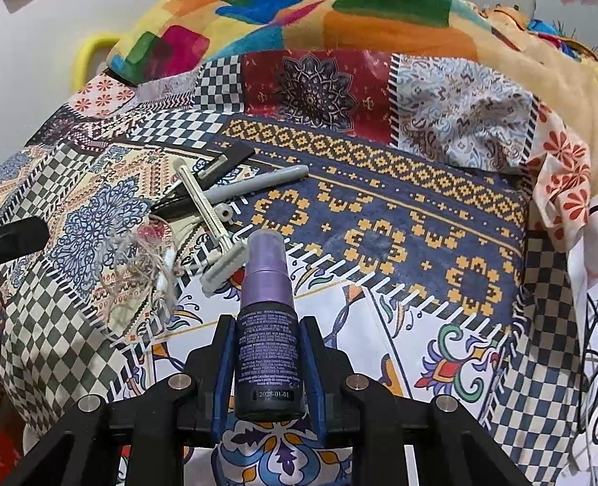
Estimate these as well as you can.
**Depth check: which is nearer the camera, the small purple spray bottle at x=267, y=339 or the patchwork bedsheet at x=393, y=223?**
the small purple spray bottle

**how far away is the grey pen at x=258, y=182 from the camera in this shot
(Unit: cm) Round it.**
about 22 cm

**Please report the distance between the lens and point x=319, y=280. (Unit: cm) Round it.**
about 18 cm

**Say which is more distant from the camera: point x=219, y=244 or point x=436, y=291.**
point x=219, y=244

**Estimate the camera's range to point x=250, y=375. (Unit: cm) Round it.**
about 9 cm

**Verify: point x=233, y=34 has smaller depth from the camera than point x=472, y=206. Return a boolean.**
false

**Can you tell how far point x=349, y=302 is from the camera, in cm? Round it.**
about 17 cm

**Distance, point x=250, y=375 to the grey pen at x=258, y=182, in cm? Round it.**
about 16 cm

